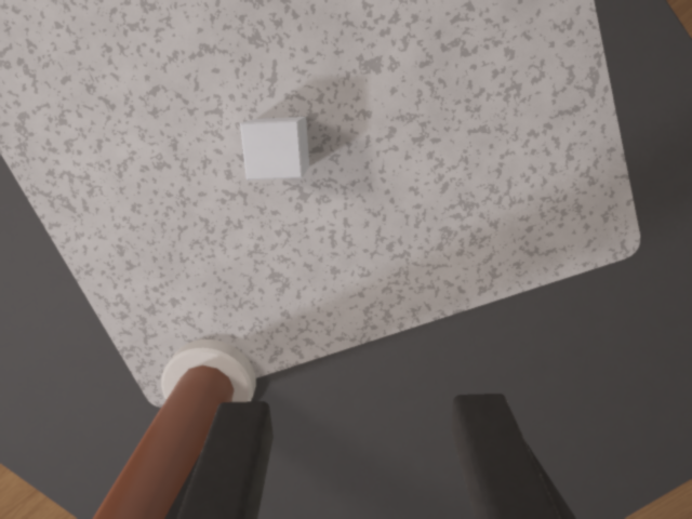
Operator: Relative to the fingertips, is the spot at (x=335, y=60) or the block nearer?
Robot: the block
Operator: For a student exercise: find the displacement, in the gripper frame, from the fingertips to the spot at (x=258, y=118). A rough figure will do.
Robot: left 0.08 meters; up 0.01 meters; forward 0.35 meters
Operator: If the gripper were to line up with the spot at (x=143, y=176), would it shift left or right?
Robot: left
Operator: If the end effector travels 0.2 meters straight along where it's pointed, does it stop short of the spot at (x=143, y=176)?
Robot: yes
